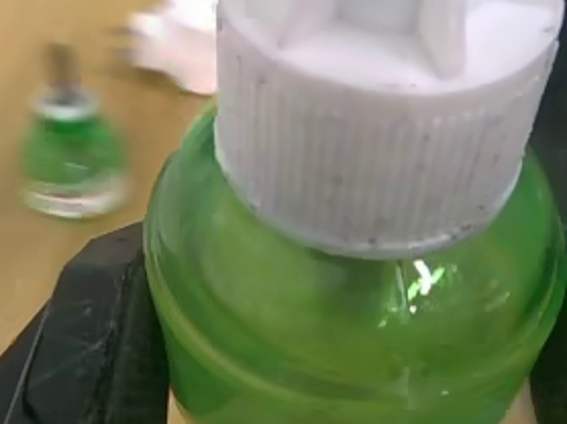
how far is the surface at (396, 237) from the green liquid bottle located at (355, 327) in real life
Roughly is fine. About 1 centimeter
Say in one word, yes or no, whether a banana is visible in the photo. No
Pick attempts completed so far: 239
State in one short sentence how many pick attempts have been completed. 239 pick attempts have been completed so far.
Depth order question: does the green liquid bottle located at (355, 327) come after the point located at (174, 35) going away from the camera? No
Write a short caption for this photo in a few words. White-capped green bottle up close
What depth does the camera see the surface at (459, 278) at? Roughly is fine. About 7 centimeters
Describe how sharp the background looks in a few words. Blurry and out of focus
